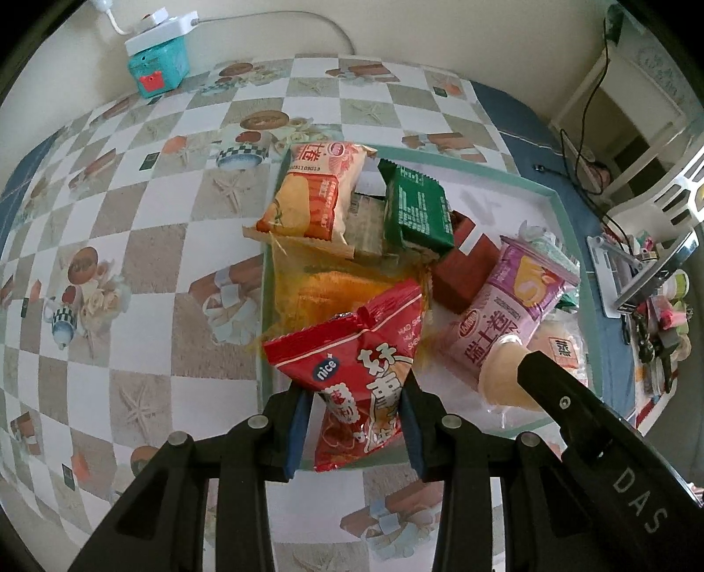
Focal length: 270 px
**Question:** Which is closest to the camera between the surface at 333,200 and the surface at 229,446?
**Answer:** The surface at 229,446 is closer to the camera.

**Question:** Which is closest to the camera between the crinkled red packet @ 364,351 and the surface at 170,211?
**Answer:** The crinkled red packet @ 364,351 is closer to the camera.

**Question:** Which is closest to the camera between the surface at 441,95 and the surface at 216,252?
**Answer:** The surface at 216,252 is closer to the camera.

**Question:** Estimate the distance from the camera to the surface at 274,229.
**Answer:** Its depth is about 143 mm.

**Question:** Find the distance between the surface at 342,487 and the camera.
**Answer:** It's roughly 150 mm from the lens.

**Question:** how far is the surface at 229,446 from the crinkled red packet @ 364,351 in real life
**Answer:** Looks like 60 mm.

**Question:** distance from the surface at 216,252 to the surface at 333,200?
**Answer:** Approximately 104 mm.

